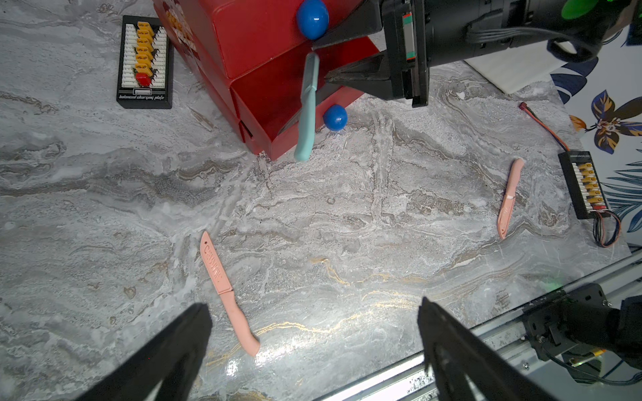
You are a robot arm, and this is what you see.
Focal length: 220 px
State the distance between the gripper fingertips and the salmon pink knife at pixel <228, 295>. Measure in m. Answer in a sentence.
Right now, the salmon pink knife at pixel <228, 295> is 0.266 meters from the gripper tips.

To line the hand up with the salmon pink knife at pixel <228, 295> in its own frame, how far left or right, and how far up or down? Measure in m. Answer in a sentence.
To center the salmon pink knife at pixel <228, 295> on the tool axis, the gripper moves 0.123 meters left and 0.177 meters down.

